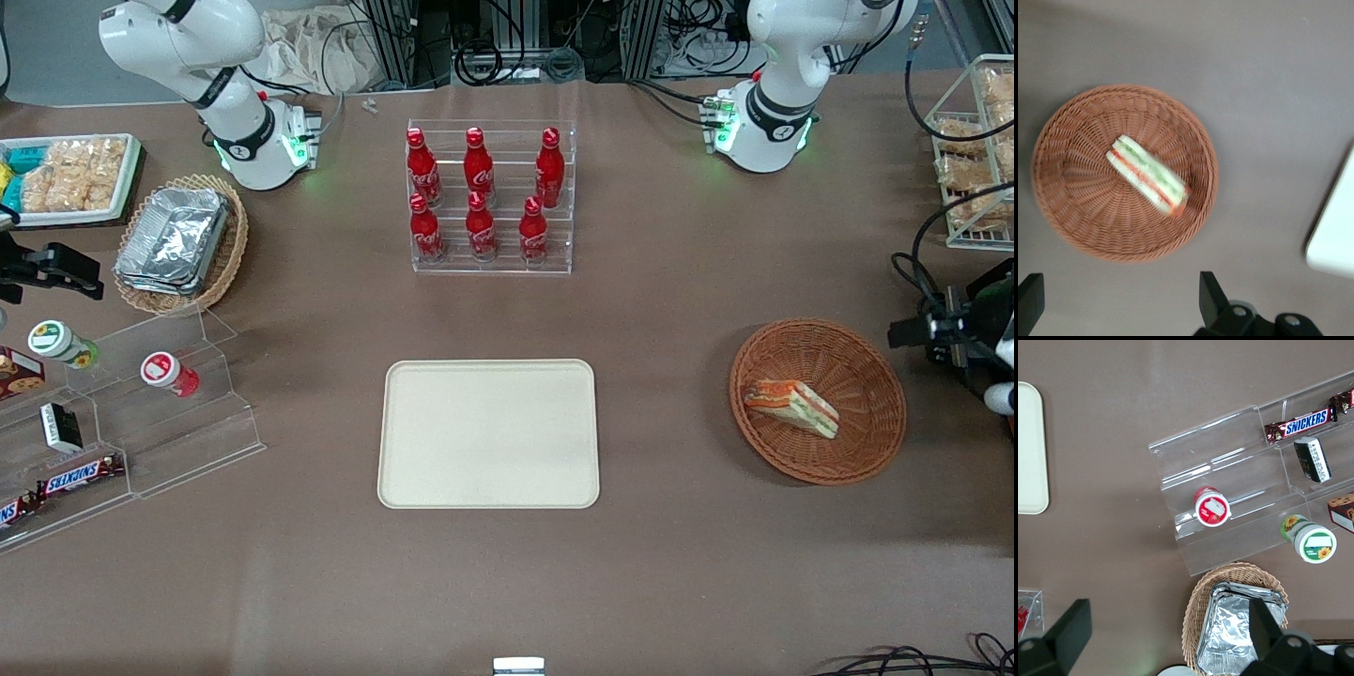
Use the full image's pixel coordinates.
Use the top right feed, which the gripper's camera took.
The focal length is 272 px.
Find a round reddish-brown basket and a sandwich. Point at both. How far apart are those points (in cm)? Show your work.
Round reddish-brown basket: at (1073, 211), depth ≈ 47.6 cm
Sandwich: at (1147, 174), depth ≈ 39.5 cm
Difference in the image plane ≈ 14.9 cm
Depth difference = 47.6 - 39.5 = 8.1 cm
Total distance = √(difference in the image plane² + depth difference²) = √(14.9² + 8.1²) = 17.0 cm
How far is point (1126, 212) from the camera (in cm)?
48.6
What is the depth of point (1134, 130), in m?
0.45
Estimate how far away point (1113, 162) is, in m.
0.43
